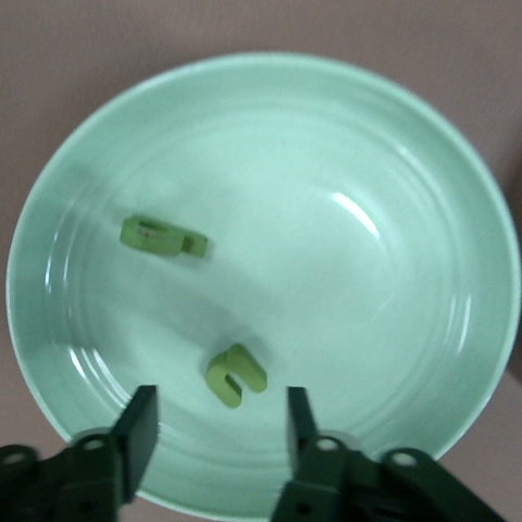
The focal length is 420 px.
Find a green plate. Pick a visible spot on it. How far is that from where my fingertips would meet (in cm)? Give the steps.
Where the fingertips would meet: pixel (220, 425), depth ≈ 16.4 cm
Green plate: pixel (418, 175), depth ≈ 15.9 cm
Forward = object depth − fingertip depth = 15.9 − 16.4 = -0.5 cm
Right of the fingertips ≈ 7.5 cm
Down from the fingertips ≈ -9.6 cm
Distance = √(forward² + right² + down²) = √((-0.5)² + 7.5² + (-9.6)²) = 12.2 cm
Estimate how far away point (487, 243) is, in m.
0.16
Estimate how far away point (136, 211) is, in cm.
16.8
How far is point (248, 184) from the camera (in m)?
0.17
